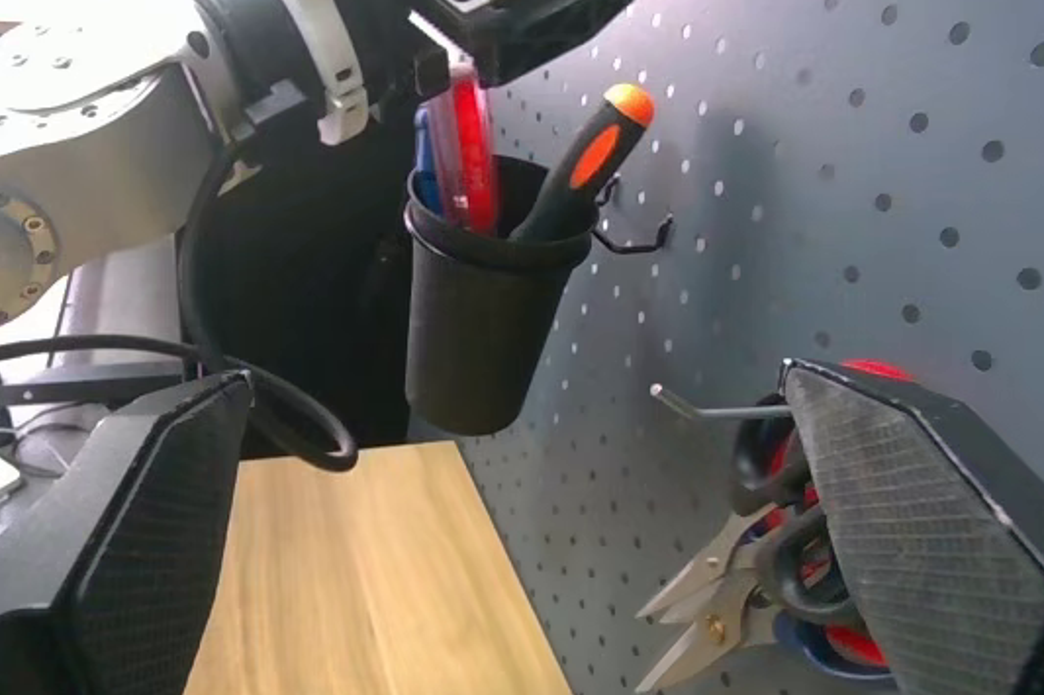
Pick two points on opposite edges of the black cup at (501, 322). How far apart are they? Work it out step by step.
Real size ≈ 12.8 cm
Opposite edges: (501, 157), (501, 427)
Size in pixels = 427 - 157 = 270 px
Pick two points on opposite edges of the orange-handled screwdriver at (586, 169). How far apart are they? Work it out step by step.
Real size ≈ 2.0 cm
Opposite edges: (564, 155), (605, 182)
Size in pixels = √((605 - 564)² + (182 - 155)²) = 49 px
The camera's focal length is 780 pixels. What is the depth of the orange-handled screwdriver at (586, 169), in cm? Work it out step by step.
Distance = focal length · real size / size in pixels = 780 · 2.0 / 49 = 31.8 cm
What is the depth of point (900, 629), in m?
0.08
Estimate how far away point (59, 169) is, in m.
0.20
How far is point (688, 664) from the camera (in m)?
0.27
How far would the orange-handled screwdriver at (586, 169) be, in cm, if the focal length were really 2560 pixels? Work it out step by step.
Distance = focal length · real size / size in pixels = 2560 · 2.0 / 49 = 104.5 cm
